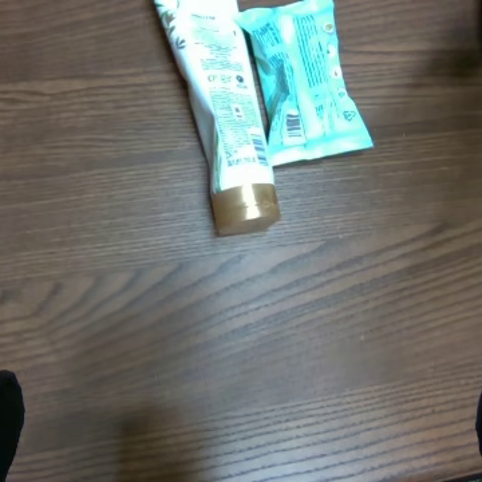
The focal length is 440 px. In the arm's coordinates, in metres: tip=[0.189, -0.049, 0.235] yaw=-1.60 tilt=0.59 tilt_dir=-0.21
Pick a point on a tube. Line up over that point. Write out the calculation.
Tube: at (197, 20)
Going straight down, the gripper lands at: (203, 322)
Gap right in the picture: about -0.011 m
Gap up in the picture: about 0.231 m
Picture right, in the arm's axes = (cos(yaw), sin(yaw)) = (cos(-1.60), sin(-1.60)) = (-0.029, -1.000)
Picture up, in the arm's axes = (-sin(yaw), cos(yaw)) = (1.000, -0.029)
Move = gap right * picture right + gap up * picture up = -0.011 * (-0.029, -1.000) + 0.231 * (1.000, -0.029) = (0.231, 0.004) m
Goal = tip + move = (0.189, -0.049) + (0.231, 0.004) = (0.420, -0.045) m
Distance to move = sqrt(0.231^2 + 0.004^2) = 0.231 m
Lined up to begin with (within 0.02 m)? 0.231 >= 0.02, so no
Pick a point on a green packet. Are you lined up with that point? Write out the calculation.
Green packet: at (319, 129)
Going straight down, the gripper lands at: (203, 322)
Gap right in the picture: about 0.087 m
Gap up in the picture: about 0.152 m
Picture right, in the arm's axes = (cos(yaw), sin(yaw)) = (cos(-1.60), sin(-1.60)) = (-0.029, -1.000)
Picture up, in the arm's axes = (-sin(yaw), cos(yaw)) = (1.000, -0.029)
Move = gap right * picture right + gap up * picture up = 0.087 * (-0.029, -1.000) + 0.152 * (1.000, -0.029) = (0.149, -0.091) m
Goal = tip + move = (0.189, -0.049) + (0.149, -0.091) = (0.338, -0.140) m
Distance to move = sqrt(0.149^2 + (-0.091)^2) = 0.175 m
Lined up (within 0.02 m)? 0.175 >= 0.02, so no
